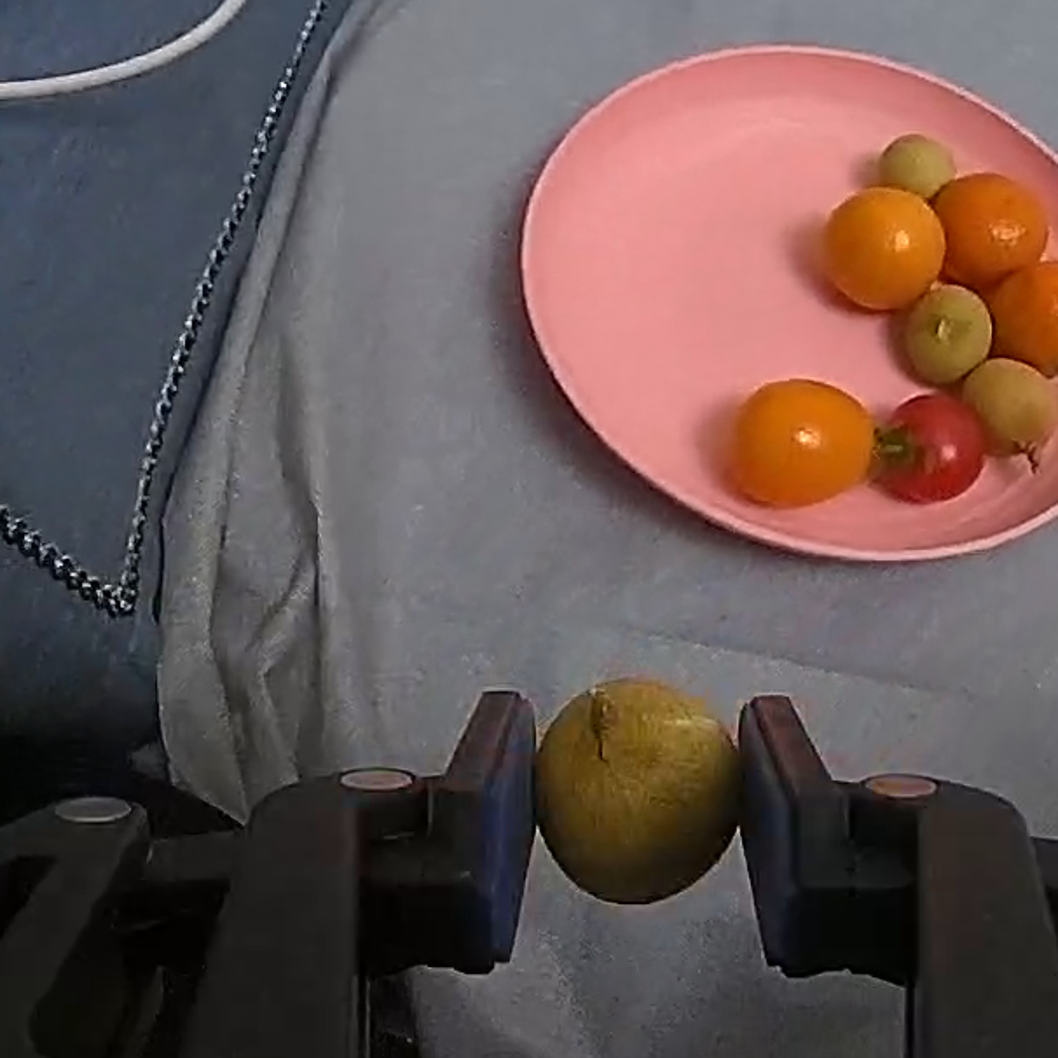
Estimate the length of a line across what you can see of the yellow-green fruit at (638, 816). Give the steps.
Actual span ~ 2.3 cm
Edge pixels: (638, 678), (638, 905)
Span in the image = 905 - 678 = 227 px
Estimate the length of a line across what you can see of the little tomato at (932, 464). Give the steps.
Actual span ~ 3.1 cm
Edge pixels: (932, 395), (932, 503)
Span in the image = 503 - 395 = 108 px
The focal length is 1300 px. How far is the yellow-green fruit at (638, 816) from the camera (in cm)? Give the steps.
Distance = focal length * actual span / span in the image = 1300 * 2.3 / 227 = 13.2 cm
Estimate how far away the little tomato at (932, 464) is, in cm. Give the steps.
Distance = focal length * actual span / span in the image = 1300 * 3.1 / 108 = 37.3 cm
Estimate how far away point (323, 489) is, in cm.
34.7
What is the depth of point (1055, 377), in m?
0.399
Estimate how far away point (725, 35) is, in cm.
48.5
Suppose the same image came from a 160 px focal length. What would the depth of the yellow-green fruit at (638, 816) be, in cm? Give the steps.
Distance = focal length * actual span / span in the image = 160 * 2.3 / 227 = 1.6 cm
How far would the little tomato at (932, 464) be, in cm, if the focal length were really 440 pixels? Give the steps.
Distance = focal length * actual span / span in the image = 440 * 3.1 / 108 = 12.6 cm
